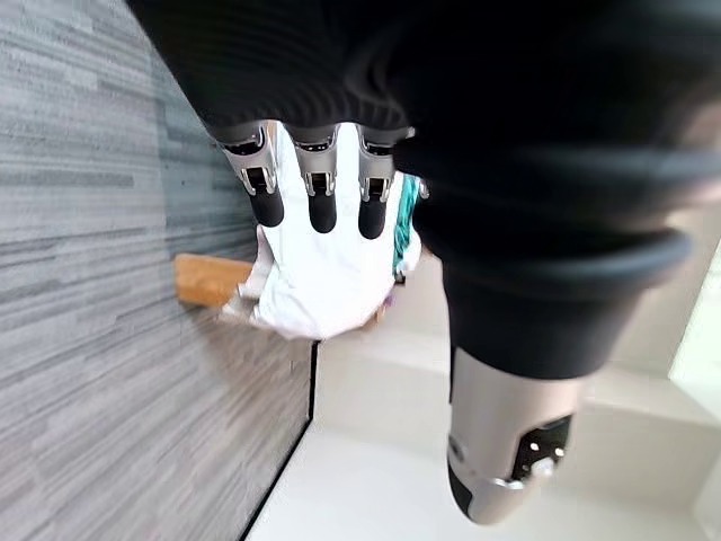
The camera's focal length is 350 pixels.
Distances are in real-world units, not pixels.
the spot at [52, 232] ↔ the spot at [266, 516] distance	145.8 centimetres
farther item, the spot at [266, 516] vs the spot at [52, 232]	the spot at [266, 516]
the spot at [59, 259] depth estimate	62.0 centimetres
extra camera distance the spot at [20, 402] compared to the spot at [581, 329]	53.5 centimetres
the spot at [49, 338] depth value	62.4 centimetres
